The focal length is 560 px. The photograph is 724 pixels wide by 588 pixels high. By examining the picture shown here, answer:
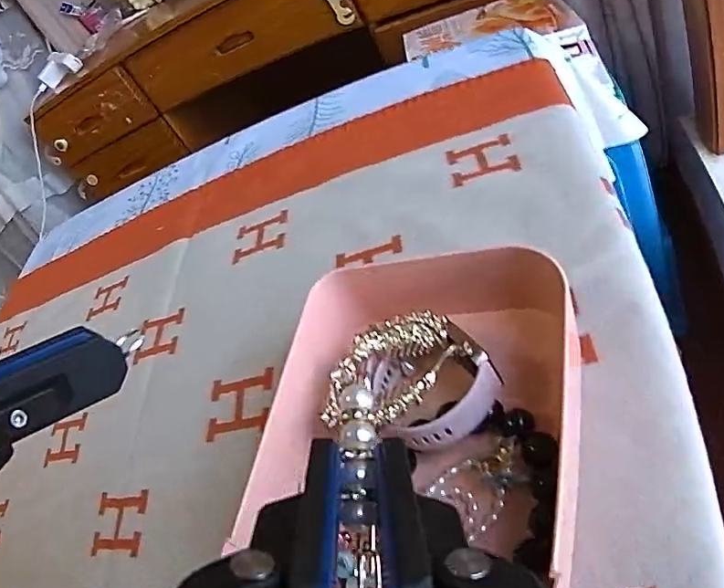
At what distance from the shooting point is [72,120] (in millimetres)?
1114

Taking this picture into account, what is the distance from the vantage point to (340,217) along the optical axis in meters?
0.39

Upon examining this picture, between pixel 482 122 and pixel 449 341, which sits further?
pixel 482 122

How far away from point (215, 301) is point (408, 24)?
727mm

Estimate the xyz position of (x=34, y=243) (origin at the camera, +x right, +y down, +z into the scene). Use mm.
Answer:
(-871, -140, 1301)

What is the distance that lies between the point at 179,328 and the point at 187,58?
80.9cm

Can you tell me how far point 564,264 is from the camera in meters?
0.28

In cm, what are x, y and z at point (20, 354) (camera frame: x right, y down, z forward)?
(-10.2, 1.8, 14.4)

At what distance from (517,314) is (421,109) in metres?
0.24

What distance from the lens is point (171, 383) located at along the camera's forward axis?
0.36 metres

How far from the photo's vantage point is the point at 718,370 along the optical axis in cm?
72.7

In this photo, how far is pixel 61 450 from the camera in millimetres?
367

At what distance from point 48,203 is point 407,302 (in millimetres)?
1335

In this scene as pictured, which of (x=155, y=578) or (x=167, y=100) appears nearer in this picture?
(x=155, y=578)

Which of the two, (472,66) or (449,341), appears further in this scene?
(472,66)

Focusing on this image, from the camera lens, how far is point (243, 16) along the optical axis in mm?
921

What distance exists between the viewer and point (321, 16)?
2.982ft

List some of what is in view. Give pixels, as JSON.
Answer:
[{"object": "gold chain", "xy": [406, 332]}, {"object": "white watch band", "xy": [461, 411]}, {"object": "beaded strand", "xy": [357, 411]}]
